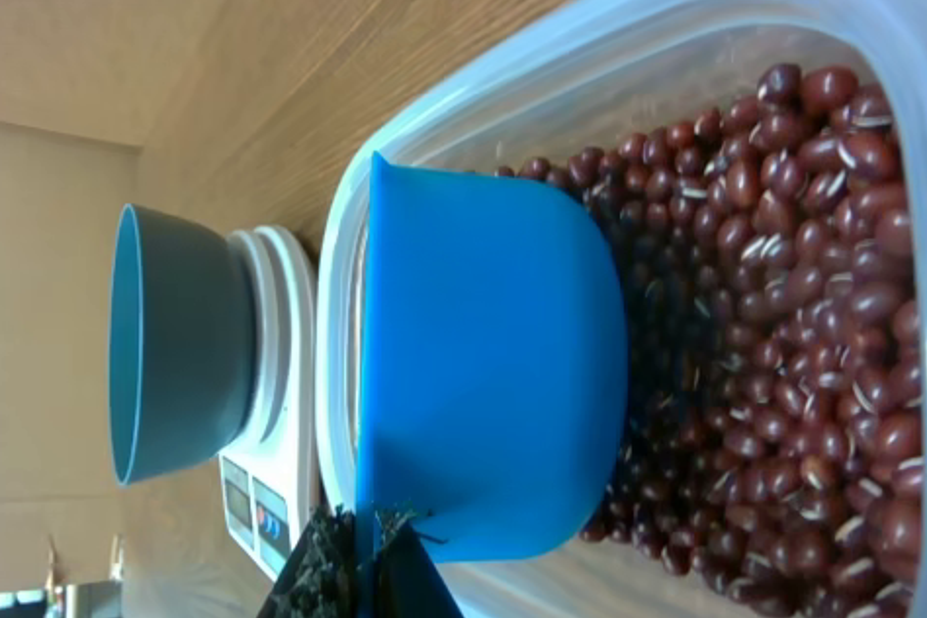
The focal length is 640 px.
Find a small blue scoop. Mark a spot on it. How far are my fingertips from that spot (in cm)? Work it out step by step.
Where the fingertips would meet: pixel (375, 550), depth ~ 9.5 cm
Small blue scoop: pixel (495, 349), depth ~ 10.6 cm
Ahead = object depth - fingertip depth = 10.6 - 9.5 = 1.1 cm
Right of the fingertips ~ 2.0 cm
Down from the fingertips ~ -3.0 cm
Straight-line distance = sqrt(ahead**2 + right**2 + down**2) = sqrt(1.1**2 + 2.0**2 + (-3.0)**2) = 3.8 cm
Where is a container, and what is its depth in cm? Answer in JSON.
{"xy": [658, 47], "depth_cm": 10.1}
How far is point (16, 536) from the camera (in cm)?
107.4
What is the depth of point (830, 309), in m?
0.10
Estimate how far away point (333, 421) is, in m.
0.19
